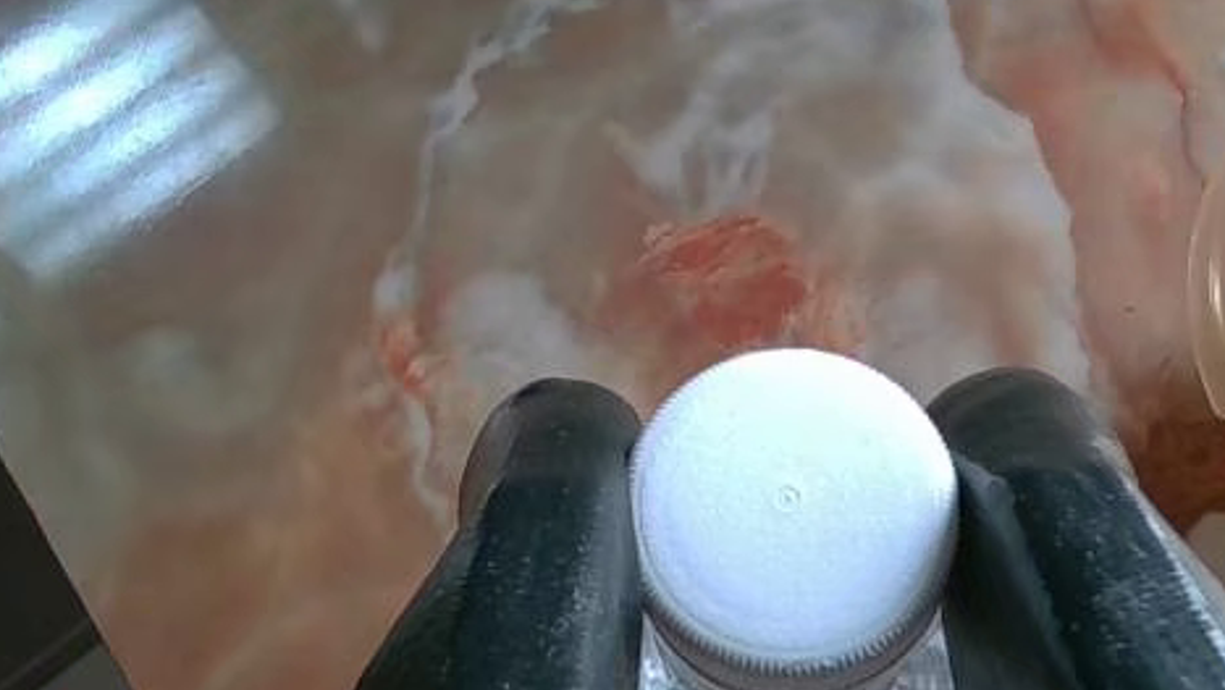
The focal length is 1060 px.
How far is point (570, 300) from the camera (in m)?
0.256
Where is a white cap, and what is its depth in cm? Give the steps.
Pixel: (793, 478)
Edge pixels: (636, 523), (953, 523)
Apparent size = 953 − 636 = 317 px
True size ≈ 2.5 cm
Depth = focal length × true size ÷ apparent size = 1060 × 2.5 ÷ 317 = 8.4 cm
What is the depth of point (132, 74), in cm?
31.1
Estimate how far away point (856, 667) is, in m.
0.081
